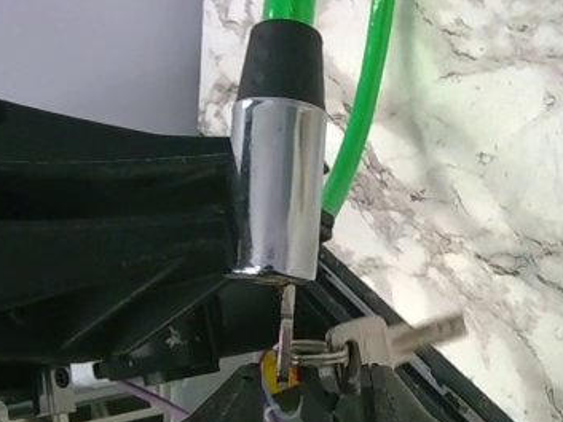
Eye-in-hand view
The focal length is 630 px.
**Any idea how wide the silver cylinder is?**
1.9 cm

**Longest side of the silver cylinder — how long?**
3.9 cm

**Report the depth value at the silver cylinder.**
13.3 cm

